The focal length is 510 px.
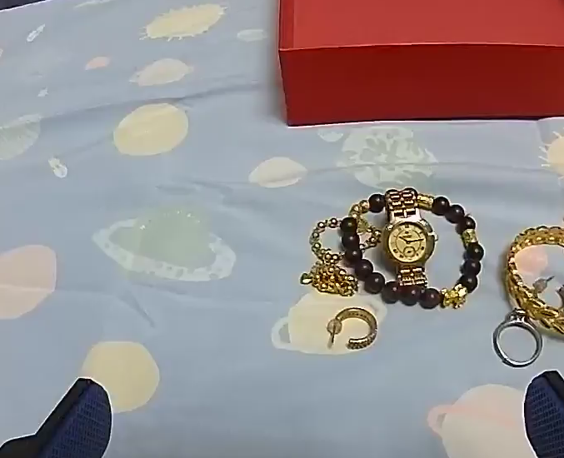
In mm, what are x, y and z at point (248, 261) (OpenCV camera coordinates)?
(-15, 14, 224)

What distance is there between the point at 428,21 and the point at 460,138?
0.446ft

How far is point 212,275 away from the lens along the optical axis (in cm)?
22.1

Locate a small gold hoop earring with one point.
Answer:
(354, 328)

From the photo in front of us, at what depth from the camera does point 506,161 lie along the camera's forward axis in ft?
0.813

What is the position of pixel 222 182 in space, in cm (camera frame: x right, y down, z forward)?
(-3.0, -2.3, 25.7)

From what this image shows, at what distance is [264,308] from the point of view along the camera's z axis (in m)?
0.208

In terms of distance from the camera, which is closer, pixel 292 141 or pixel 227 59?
pixel 292 141

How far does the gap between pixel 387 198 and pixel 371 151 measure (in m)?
0.049

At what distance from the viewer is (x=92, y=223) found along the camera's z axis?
24.8cm

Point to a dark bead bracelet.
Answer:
(465, 256)

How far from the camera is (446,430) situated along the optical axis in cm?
16.6

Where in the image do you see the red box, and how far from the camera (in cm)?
(473, 85), 25.3 cm

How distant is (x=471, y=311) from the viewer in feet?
0.646

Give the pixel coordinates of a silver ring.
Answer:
(516,339)

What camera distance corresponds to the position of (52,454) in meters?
0.082

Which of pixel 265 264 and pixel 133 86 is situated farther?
pixel 133 86

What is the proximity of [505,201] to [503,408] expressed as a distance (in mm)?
105

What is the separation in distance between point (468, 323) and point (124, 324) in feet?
0.465

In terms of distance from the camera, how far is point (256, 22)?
362mm

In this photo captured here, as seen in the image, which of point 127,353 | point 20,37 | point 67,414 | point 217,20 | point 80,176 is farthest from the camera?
point 20,37
